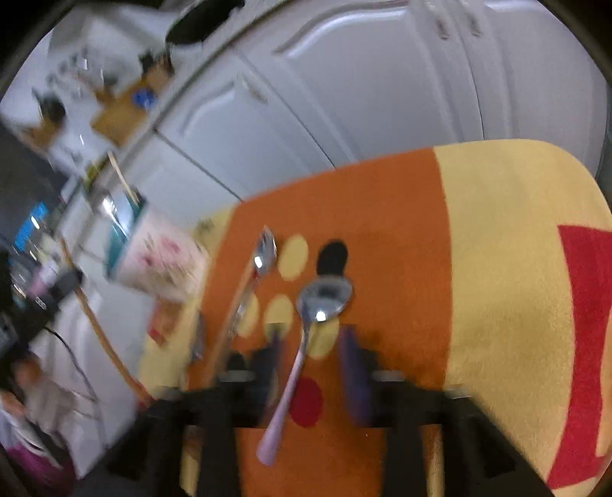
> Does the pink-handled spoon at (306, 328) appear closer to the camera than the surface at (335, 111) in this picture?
Yes.
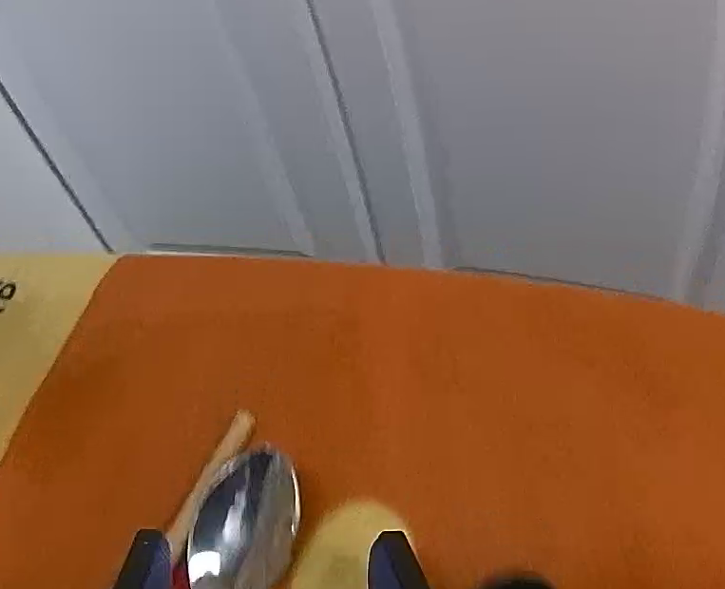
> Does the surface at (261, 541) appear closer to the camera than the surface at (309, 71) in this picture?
Yes.
